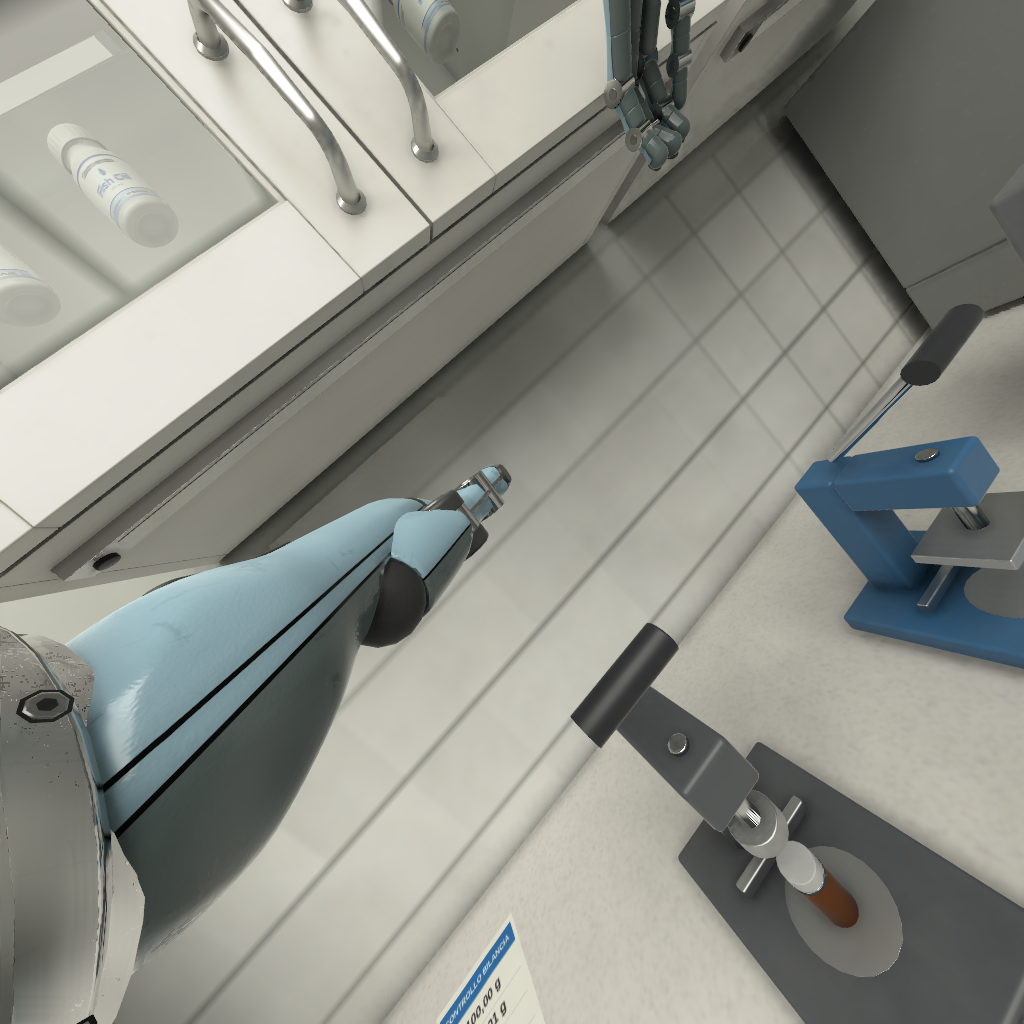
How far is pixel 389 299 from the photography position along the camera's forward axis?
330 millimetres

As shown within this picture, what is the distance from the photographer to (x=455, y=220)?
0.313 m

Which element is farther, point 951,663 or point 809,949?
point 951,663

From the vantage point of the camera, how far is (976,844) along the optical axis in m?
0.303

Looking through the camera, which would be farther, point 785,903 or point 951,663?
point 951,663

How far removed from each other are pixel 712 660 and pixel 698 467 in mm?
343

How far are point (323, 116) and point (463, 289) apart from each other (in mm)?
181

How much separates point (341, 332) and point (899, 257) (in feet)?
3.666

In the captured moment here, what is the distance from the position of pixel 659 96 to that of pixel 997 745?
62.5 cm

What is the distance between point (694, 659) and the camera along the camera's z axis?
65.0cm

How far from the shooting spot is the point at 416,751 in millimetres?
587

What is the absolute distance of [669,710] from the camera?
0.312m

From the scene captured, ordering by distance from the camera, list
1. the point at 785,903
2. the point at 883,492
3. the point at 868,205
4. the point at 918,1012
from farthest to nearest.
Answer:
the point at 868,205 → the point at 883,492 → the point at 785,903 → the point at 918,1012

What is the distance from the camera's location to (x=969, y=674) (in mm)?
382

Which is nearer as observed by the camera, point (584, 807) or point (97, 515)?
point (97, 515)

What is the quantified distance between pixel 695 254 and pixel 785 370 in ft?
0.969

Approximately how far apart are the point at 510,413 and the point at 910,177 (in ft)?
2.831

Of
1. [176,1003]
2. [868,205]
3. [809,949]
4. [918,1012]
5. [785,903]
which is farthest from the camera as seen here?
[868,205]

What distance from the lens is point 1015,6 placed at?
528mm

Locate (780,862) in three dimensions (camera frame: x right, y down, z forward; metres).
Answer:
(0.216, 0.282, 0.308)

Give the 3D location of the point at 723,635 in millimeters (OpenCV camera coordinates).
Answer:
(356, 208, 644)

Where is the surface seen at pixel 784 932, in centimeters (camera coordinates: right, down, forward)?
(22.8, 35.2, 32.1)

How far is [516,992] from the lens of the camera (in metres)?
0.462
